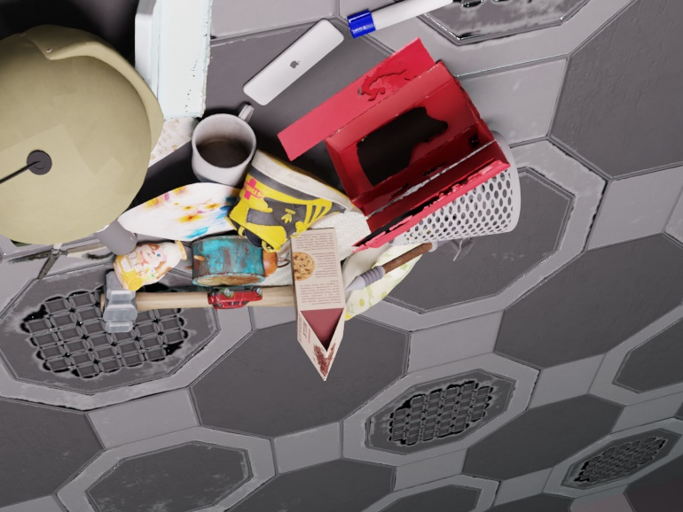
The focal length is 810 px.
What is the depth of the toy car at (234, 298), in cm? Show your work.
Edges: (207, 299), (262, 297)
Actual size across the view ≈ 8.8 cm
Size in pixels = sqrt((262 - 207)^2 + (299 - 297)^2) = 55 px
Depth = focal length * actual size / size in pixels = 810 * 8.8 / 55 = 129.6 cm
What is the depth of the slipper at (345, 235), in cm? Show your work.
Edges: (259, 283), (369, 232)
Actual size across the view ≈ 19.8 cm
Size in pixels = sqrt((369 - 259)^2 + (283 - 232)^2) = 121 px
Depth = focal length * actual size / size in pixels = 810 * 19.8 / 121 = 132.5 cm
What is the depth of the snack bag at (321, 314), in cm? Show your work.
Edges: (314, 229), (325, 380)
Actual size across the view ≈ 22.9 cm
Size in pixels = sqrt((325 - 314)^2 + (380 - 229)^2) = 151 px
Depth = focal length * actual size / size in pixels = 810 * 22.9 / 151 = 122.8 cm
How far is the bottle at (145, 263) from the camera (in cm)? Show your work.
Edges: (118, 278), (183, 246)
Actual size across the view ≈ 11.3 cm
Size in pixels = sqrt((183 - 118)^2 + (278 - 246)^2) = 72 px
Depth = focal length * actual size / size in pixels = 810 * 11.3 / 72 = 127.1 cm
